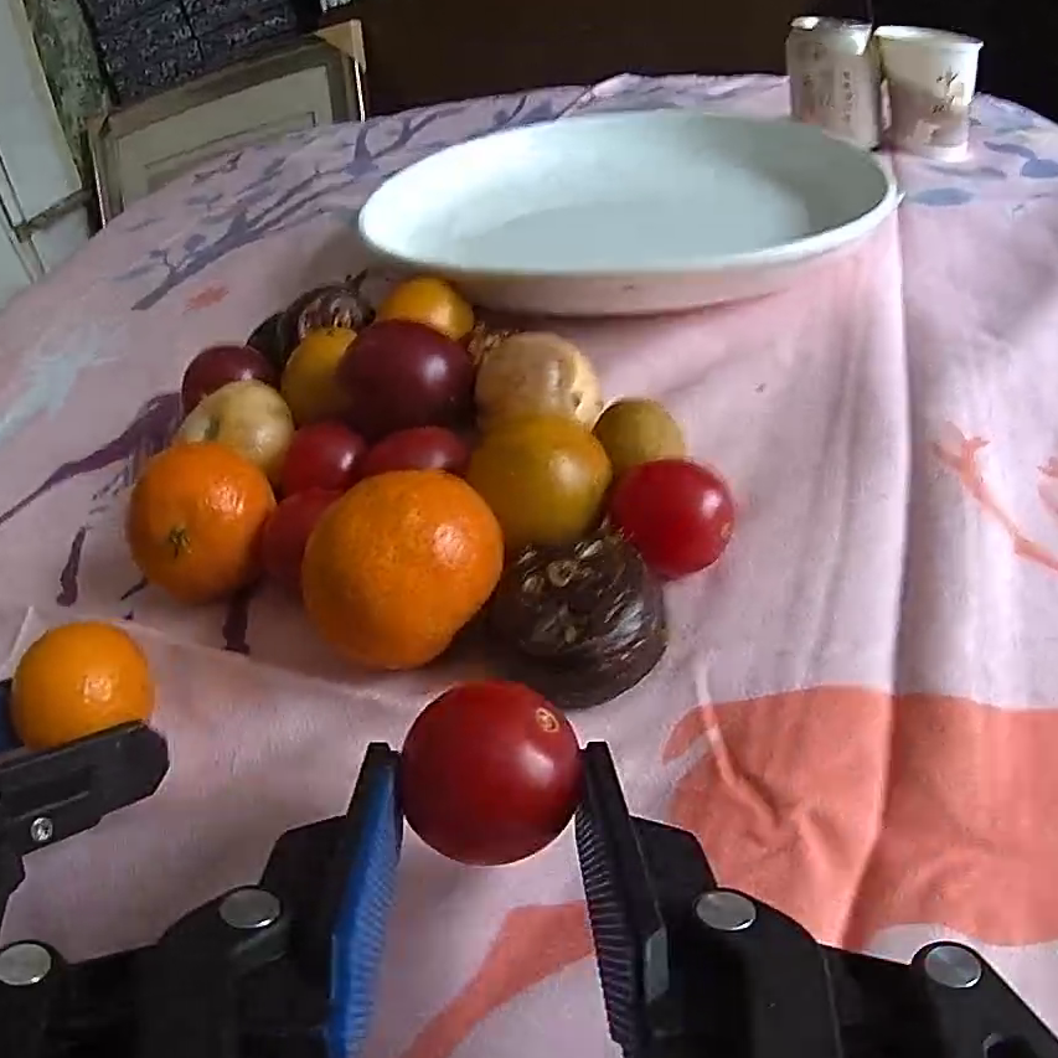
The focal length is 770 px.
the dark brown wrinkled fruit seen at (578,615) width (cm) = 3.6
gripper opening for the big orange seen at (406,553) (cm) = 4.6
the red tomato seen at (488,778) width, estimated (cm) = 2.7
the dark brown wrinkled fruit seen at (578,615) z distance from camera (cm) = 16.0
